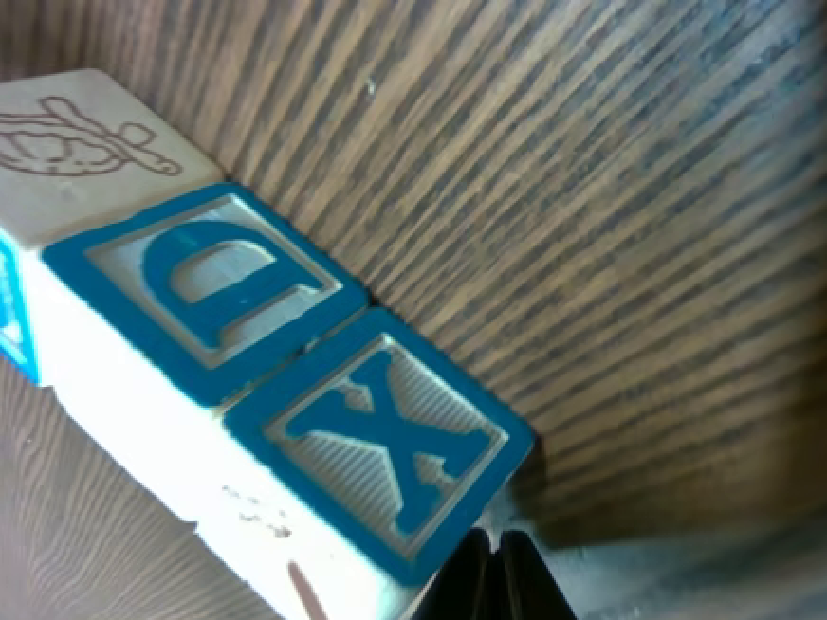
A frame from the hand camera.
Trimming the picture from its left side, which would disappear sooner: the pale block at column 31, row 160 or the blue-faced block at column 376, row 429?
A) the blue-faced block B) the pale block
B
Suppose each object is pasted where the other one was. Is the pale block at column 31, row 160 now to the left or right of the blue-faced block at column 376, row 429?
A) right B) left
A
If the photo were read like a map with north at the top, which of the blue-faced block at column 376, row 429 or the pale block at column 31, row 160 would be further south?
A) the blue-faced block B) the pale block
A
